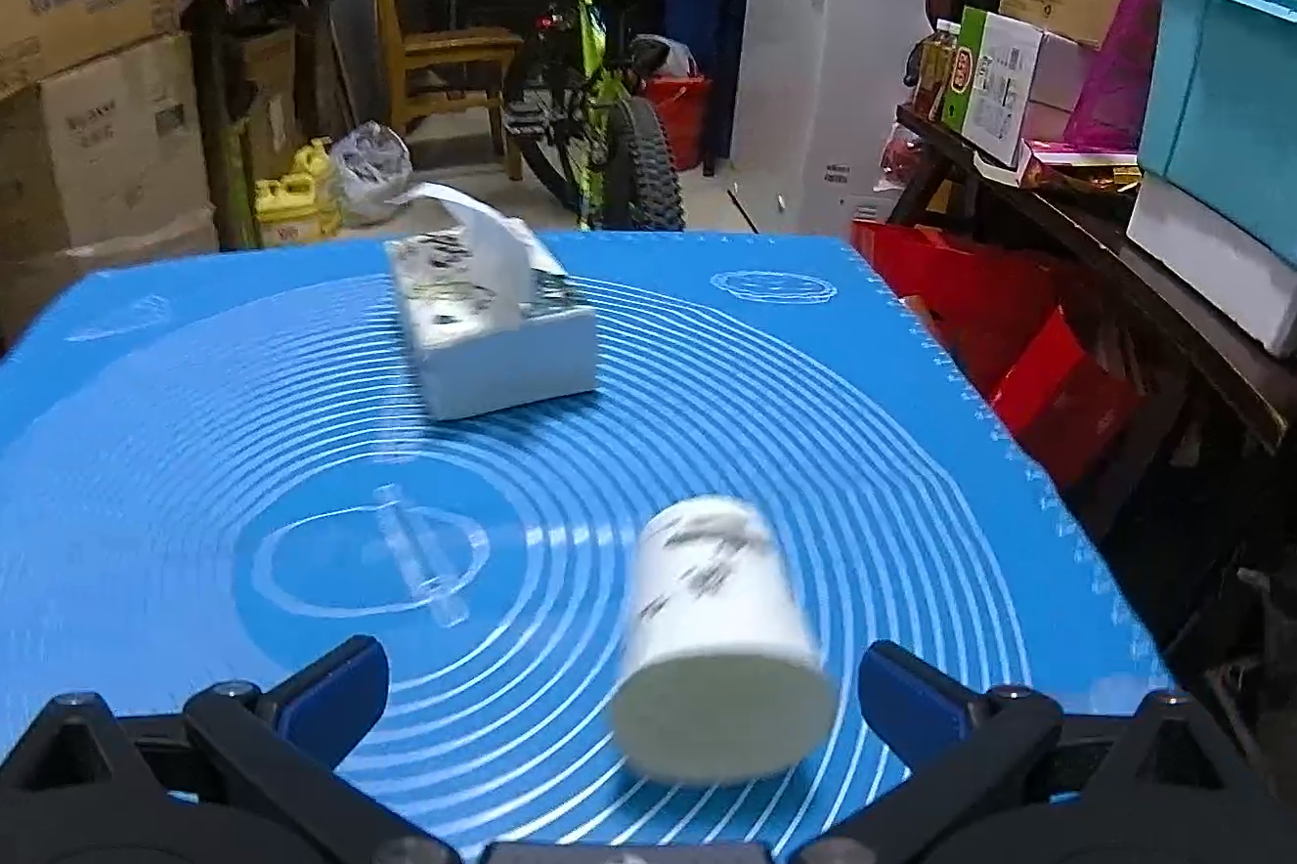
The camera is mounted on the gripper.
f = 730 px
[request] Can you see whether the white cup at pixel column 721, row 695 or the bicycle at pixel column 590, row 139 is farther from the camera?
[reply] the bicycle
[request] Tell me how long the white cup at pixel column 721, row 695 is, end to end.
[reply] about 9.4 cm
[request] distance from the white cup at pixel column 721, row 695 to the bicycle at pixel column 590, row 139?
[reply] about 97.6 cm
